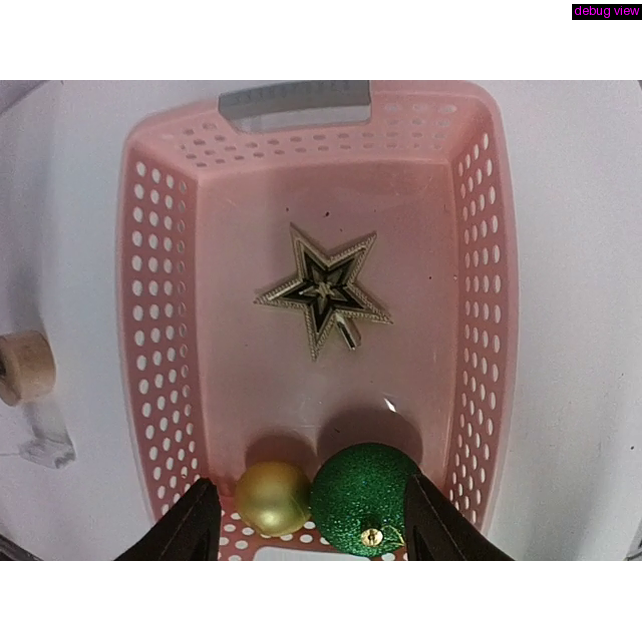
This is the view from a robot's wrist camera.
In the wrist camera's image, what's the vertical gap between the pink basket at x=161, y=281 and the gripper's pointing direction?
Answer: up by 0.7 inches
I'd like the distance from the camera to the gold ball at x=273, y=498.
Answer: 8.1 inches
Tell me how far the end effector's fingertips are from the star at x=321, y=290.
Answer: 6.2 inches
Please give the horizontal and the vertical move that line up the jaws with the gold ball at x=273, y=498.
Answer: left by 1.0 inches and down by 4.3 inches
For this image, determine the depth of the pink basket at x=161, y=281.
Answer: 8.2 inches
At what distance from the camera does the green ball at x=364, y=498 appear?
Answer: 7.0 inches
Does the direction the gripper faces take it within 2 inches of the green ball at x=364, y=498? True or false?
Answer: false
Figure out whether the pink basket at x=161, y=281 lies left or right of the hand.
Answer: left
